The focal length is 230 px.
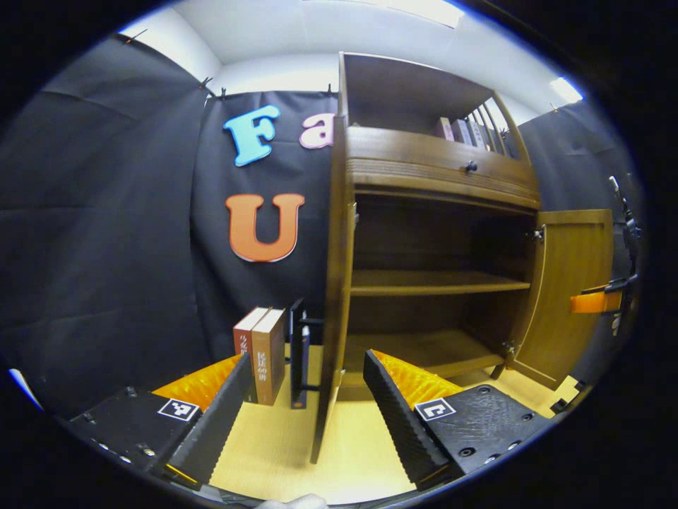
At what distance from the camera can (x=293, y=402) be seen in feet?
1.357

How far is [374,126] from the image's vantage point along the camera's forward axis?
0.719 metres

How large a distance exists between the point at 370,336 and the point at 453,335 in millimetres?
319

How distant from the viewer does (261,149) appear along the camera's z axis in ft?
2.574

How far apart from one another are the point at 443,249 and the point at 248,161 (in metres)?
0.854

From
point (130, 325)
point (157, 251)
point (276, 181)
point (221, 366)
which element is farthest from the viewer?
point (276, 181)

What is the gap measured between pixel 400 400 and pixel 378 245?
707 mm

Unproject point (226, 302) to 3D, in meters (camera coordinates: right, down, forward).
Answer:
(-0.452, 0.221, 0.814)

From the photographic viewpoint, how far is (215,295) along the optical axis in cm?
80.8

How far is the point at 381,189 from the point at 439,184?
0.124 m

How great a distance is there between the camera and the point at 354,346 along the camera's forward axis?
0.665 m

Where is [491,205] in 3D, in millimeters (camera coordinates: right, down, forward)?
(352, -125, 418)

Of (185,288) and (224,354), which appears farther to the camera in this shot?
(224,354)

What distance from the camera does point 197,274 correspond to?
2.518ft

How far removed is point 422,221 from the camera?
776mm

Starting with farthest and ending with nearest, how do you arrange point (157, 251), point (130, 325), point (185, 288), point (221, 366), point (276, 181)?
point (276, 181) → point (185, 288) → point (157, 251) → point (130, 325) → point (221, 366)

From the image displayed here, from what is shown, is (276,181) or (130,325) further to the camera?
(276,181)

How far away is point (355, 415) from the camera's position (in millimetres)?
416

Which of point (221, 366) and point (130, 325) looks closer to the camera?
point (221, 366)

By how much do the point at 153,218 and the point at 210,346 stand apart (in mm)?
664

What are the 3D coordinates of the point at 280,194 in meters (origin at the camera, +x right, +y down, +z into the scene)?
(-0.217, -0.263, 0.811)

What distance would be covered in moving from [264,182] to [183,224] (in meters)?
0.362

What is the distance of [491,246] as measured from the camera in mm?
665
